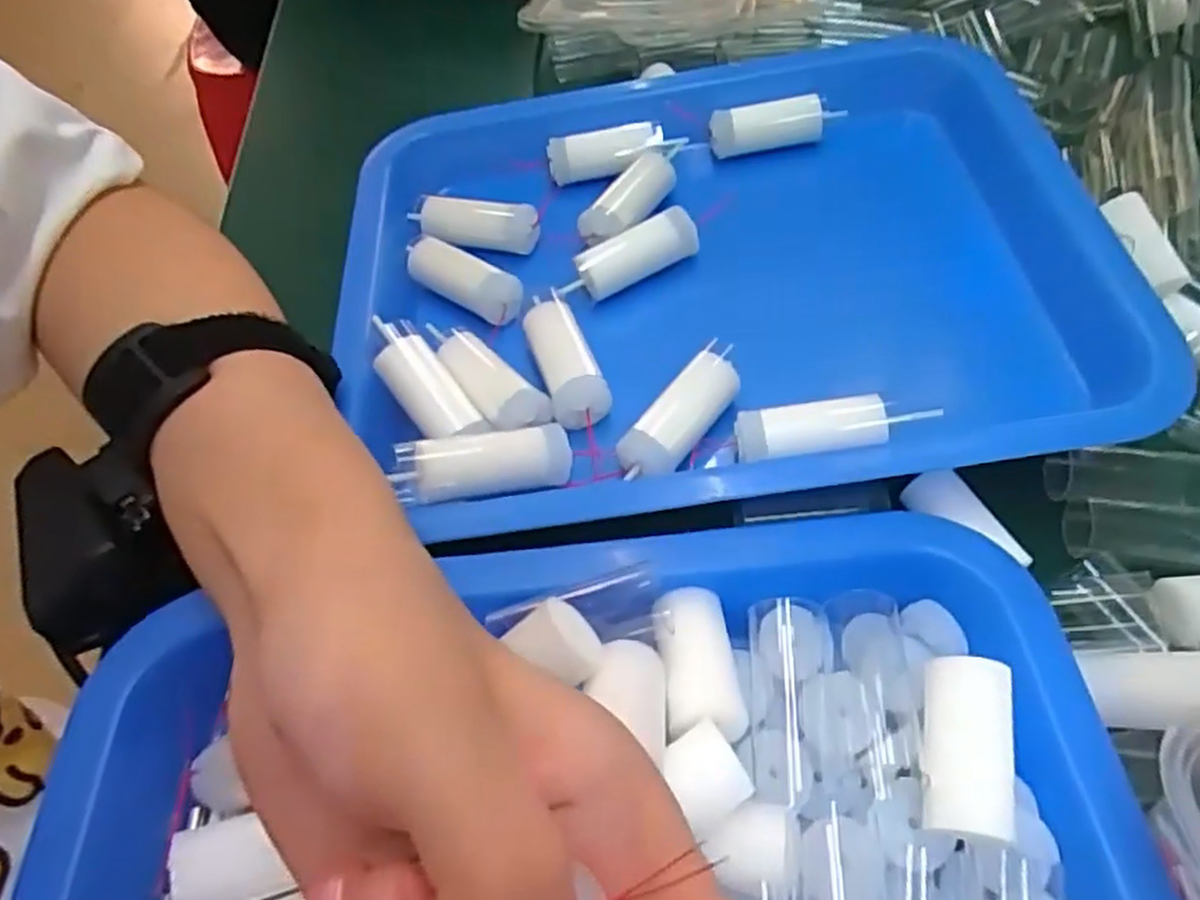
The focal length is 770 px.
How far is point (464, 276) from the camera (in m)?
0.31
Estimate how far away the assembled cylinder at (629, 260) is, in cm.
31.2
